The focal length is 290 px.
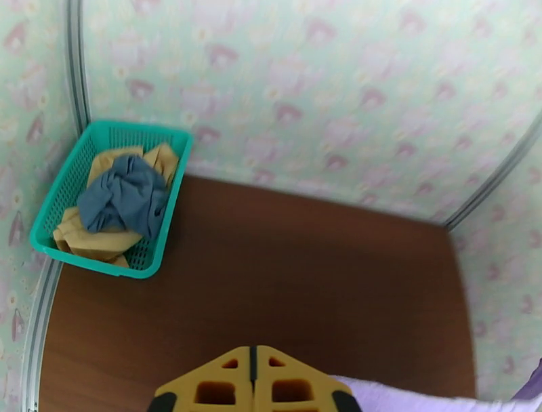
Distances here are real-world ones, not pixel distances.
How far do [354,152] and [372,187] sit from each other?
0.14m

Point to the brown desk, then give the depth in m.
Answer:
(304, 284), 0.580 m

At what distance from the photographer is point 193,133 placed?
2.019 ft

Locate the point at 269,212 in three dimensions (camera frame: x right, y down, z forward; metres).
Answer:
(0.023, -0.003, 0.664)

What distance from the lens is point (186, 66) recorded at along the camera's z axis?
480 millimetres

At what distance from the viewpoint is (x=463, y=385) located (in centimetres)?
49.7

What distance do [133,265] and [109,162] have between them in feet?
0.84

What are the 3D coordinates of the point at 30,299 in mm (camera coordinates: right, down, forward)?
(-471, 175, 411)

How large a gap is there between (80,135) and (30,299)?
393mm

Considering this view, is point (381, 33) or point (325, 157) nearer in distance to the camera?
point (381, 33)

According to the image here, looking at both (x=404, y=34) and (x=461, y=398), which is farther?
(x=461, y=398)

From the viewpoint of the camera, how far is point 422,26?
370mm

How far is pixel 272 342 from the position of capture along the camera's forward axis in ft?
1.62

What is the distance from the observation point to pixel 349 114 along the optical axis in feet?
1.84

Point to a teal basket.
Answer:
(146, 261)

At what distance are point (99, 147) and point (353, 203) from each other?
67.5cm

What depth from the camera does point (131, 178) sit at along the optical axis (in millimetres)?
544

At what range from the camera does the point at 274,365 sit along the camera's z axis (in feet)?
0.25

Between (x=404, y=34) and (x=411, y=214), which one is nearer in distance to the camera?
(x=404, y=34)
